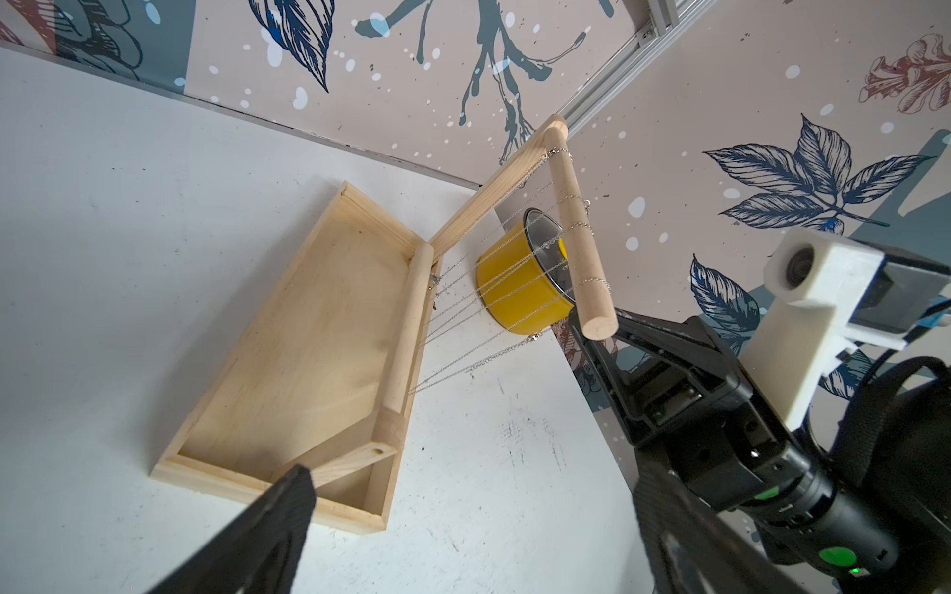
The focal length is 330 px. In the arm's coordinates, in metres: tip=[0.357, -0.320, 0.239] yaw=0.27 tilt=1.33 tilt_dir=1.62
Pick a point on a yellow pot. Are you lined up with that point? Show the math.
Yellow pot: pixel (516, 291)
Going straight down, the gripper lands at: (237, 567)
Error right in the image ~ 0.216 m
Error up in the image ~ 0.313 m
Image right, in the arm's axes = (cos(yaw), sin(yaw)) = (cos(0.27), sin(0.27)) = (0.964, 0.267)
Image up, in the arm's axes = (-sin(yaw), cos(yaw)) = (-0.267, 0.964)
Move = error right * image right + error up * image up = 0.216 * (0.964, 0.267) + 0.313 * (-0.267, 0.964) = (0.125, 0.359) m
New position = tip + move = (0.357, -0.320) + (0.125, 0.359) = (0.482, 0.039) m
Distance to move = sqrt(0.125**2 + 0.359**2) = 0.380 m
Lined up (within 0.02 m)? 0.380 >= 0.02, so no
